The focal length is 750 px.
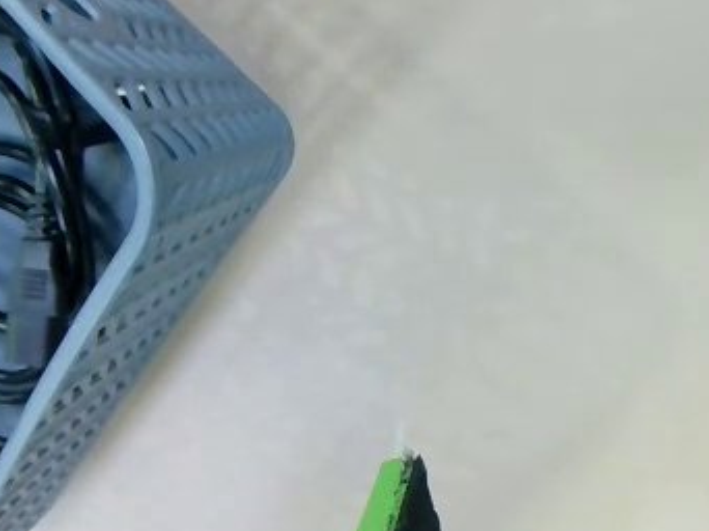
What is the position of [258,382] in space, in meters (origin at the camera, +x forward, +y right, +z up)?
(0.322, -0.042, -0.050)

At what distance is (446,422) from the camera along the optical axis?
11.96 inches

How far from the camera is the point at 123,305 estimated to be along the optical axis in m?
0.202

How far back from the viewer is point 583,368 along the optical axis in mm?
283

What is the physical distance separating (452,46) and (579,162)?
6.3 centimetres

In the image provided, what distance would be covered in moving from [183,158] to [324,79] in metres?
0.108

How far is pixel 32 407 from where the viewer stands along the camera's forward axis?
198 mm

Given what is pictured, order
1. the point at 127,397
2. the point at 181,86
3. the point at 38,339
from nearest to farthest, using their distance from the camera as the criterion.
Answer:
the point at 181,86 → the point at 38,339 → the point at 127,397

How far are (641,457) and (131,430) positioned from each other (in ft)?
0.765

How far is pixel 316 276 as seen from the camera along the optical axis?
30.3 centimetres

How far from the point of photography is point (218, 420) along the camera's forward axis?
0.333m

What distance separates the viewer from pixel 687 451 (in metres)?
0.280

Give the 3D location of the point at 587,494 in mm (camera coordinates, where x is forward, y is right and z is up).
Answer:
(296, 96, -97)

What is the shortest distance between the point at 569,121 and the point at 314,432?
0.168 meters

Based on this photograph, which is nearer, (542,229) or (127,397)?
(542,229)

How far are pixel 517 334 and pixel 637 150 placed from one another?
0.278ft

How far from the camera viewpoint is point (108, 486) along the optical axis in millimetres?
363

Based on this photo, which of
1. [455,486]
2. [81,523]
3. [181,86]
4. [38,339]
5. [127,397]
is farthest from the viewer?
[81,523]

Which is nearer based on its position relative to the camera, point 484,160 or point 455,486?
point 484,160

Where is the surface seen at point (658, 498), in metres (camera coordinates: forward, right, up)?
(0.288, 0.125, -0.100)

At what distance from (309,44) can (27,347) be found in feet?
0.502

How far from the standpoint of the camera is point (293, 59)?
28.4 cm
